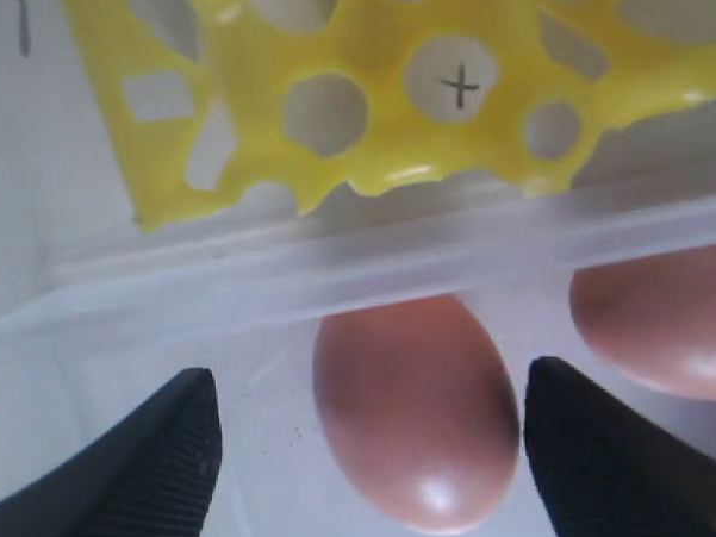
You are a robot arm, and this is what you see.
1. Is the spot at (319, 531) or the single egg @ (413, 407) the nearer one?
the single egg @ (413, 407)
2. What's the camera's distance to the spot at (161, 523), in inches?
4 inches
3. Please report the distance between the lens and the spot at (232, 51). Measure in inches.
4 inches
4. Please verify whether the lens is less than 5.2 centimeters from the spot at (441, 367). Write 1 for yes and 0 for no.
0
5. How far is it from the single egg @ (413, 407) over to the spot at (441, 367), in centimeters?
1 centimeter
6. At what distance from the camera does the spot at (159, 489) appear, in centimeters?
9 centimeters
